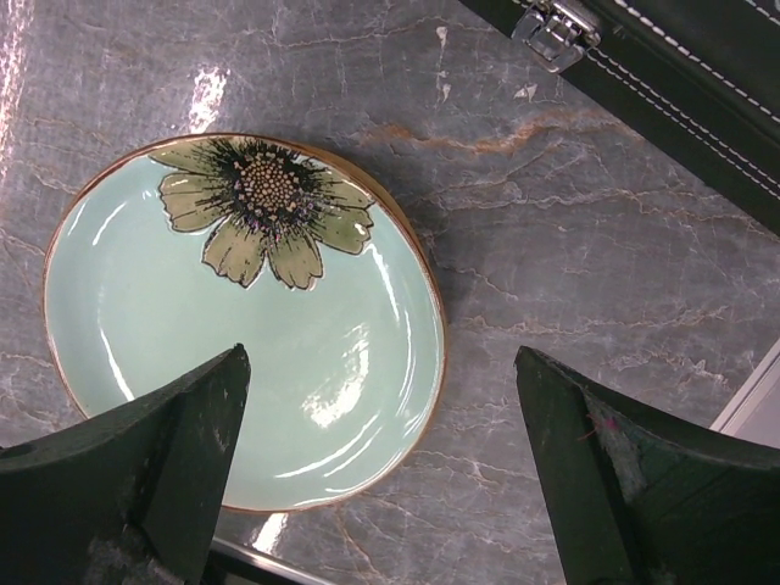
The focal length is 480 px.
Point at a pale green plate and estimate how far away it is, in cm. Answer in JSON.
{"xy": [345, 350], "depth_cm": 24.3}
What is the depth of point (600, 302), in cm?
25.3
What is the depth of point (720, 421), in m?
0.27
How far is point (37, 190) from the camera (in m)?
0.25
